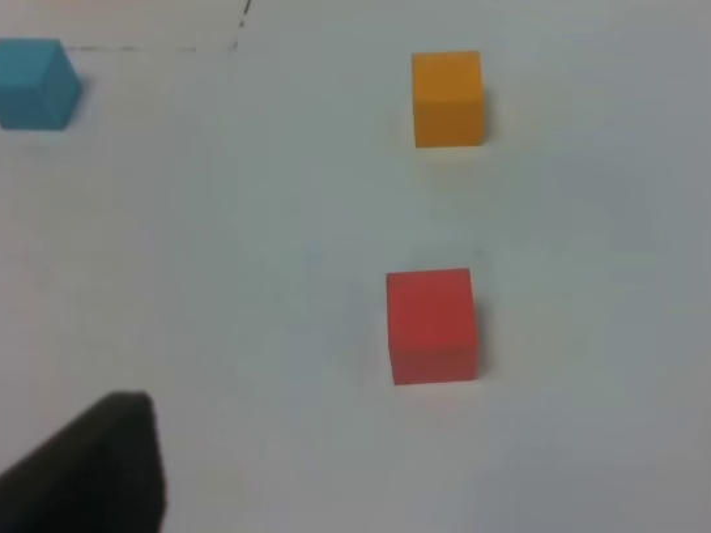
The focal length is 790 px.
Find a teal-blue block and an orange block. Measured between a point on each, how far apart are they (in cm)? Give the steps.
Teal-blue block: pixel (33, 82), depth ~ 43.5 cm
Orange block: pixel (447, 98), depth ~ 42.9 cm
Offset in the image plane ~ 22.4 cm
Depth offset = 43.5 - 42.9 = 0.6 cm
Total distance = sqrt(offset in the image plane**2 + depth offset**2) = sqrt(22.4**2 + 0.6**2) = 22.4 cm
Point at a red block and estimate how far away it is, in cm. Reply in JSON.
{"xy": [431, 324], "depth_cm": 34.6}
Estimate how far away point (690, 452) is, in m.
0.352
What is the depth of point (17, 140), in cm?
45.7
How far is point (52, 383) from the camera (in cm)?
36.8
